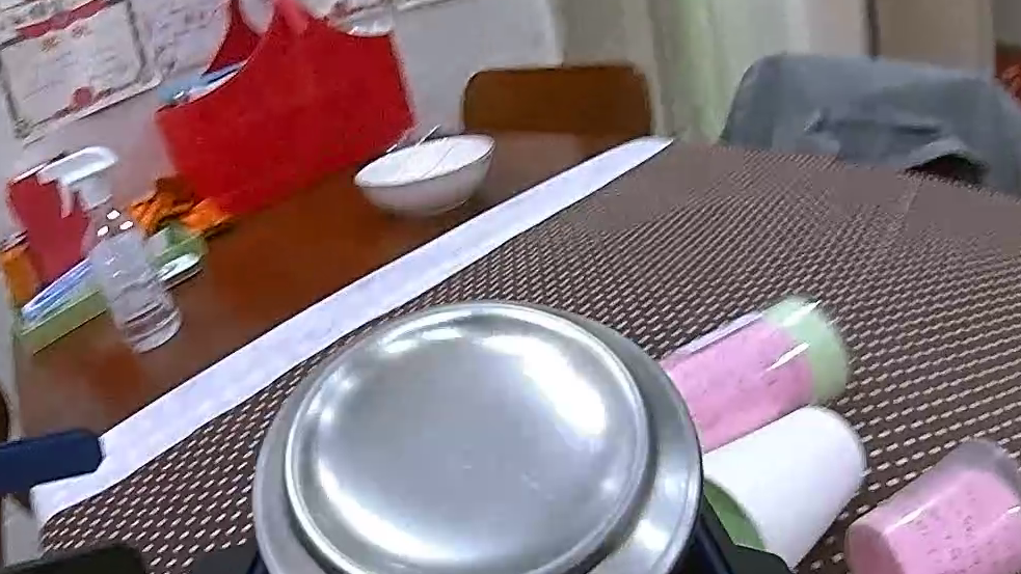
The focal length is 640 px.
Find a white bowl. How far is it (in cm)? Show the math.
Position in the image: (450, 179)
Edge pixels: (368, 196), (491, 158)
Apparent span = √((491 − 368)² + (196 − 158)²) = 129 px
Actual span ≈ 15.0 cm
Distance = focal length × actual span / apparent span = 640 × 15.0 / 129 = 74.4 cm
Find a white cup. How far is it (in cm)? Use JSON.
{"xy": [779, 484], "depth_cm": 22.5}
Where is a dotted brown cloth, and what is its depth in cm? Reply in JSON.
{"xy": [975, 287], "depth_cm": 39.6}
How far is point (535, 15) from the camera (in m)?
1.55
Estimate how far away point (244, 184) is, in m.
0.93
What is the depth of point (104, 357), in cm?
61.1
